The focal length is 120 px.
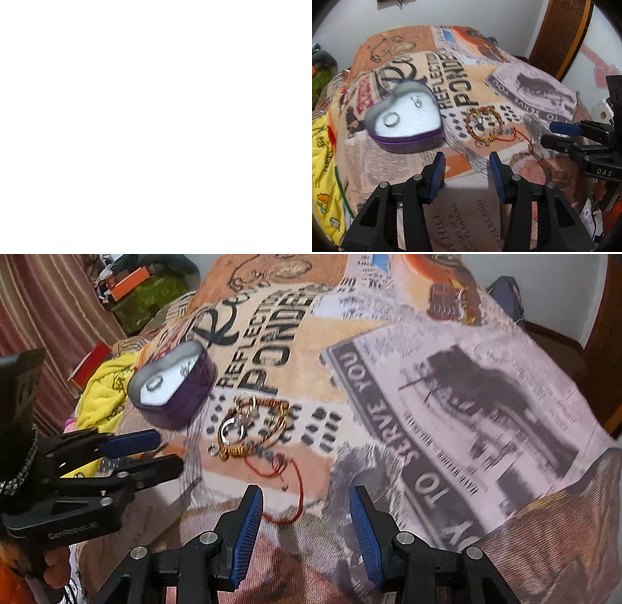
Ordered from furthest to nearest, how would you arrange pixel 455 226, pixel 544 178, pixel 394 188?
pixel 544 178 → pixel 455 226 → pixel 394 188

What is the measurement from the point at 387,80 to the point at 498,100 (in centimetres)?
21.9

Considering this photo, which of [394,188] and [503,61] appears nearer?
[394,188]

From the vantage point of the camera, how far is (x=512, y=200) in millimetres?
63

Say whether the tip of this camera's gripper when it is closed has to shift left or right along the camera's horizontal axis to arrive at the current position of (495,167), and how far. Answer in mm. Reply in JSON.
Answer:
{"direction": "right", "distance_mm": 23}

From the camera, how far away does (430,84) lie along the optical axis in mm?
200

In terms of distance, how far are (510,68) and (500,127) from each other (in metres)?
0.20

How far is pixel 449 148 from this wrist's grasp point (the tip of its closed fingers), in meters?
0.03

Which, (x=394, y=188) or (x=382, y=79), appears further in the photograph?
(x=382, y=79)

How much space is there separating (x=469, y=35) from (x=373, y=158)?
0.71 metres

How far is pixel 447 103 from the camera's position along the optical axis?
0.18m

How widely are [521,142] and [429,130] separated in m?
0.13

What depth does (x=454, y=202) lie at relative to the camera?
0.334ft

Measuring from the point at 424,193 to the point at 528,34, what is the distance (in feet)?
7.54

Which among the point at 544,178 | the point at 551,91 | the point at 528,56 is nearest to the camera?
the point at 544,178

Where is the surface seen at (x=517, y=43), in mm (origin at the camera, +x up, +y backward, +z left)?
(1353, -1510, -825)

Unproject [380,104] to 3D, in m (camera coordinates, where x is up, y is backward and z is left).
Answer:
(0.027, -0.125, 0.115)

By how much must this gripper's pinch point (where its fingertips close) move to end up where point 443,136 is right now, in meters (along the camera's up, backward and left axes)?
(0.019, -0.022, 0.031)

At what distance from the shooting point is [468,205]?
103mm

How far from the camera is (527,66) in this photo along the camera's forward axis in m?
0.35

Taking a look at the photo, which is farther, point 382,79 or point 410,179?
point 382,79

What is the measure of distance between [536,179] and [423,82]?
0.802ft

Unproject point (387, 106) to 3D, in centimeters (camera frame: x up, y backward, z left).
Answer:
(2.5, -13.4, 10.9)

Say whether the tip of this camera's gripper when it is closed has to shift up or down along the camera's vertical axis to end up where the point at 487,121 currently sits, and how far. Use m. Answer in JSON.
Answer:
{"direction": "up", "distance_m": 0.041}

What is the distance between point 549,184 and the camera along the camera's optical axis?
63 millimetres

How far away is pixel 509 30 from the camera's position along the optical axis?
1259mm

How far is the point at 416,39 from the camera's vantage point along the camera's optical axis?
1.452 ft
